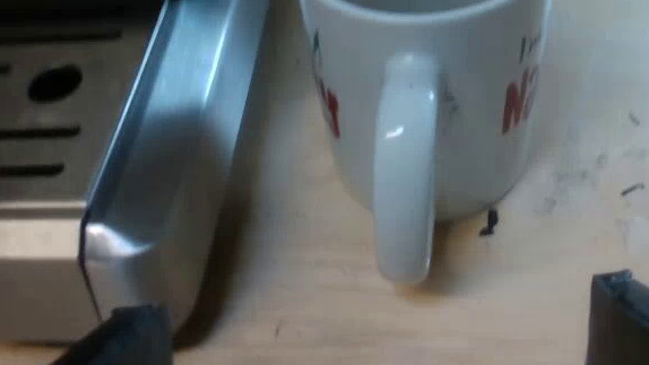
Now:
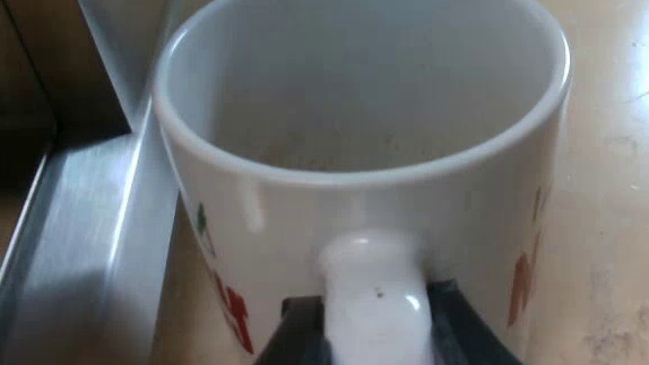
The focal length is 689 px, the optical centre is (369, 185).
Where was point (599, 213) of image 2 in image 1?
[584, 85]
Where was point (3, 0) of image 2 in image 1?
out of view
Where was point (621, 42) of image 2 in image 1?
out of view
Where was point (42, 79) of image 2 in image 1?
out of view
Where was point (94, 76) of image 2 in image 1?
out of view
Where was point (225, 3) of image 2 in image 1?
out of view
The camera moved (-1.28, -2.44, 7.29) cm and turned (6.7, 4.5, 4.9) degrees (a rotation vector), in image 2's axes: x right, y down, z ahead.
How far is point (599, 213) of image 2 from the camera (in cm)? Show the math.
Match in image 1: (584, 85)
Lens distortion: small
Without the rotation = (584, 85) rotated by (-6.7, -4.5, -4.9) degrees = (518, 152)
Parallax in x = 518 - 599 = -81 px
Pixels from centre = 518 - 369 = 149 px
Depth = (focal length * move right - pixels from centre * move ahead) / parallax = (689 * (-1.28) - 149 * 7.29) / (-81) = (-881.92 - 1086.21) / (-81) = -1968.13 / (-81) = 24.3 cm
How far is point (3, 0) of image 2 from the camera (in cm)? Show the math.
Match in image 1: out of view, so can't triangulate
Estimated depth: about 17.7 cm
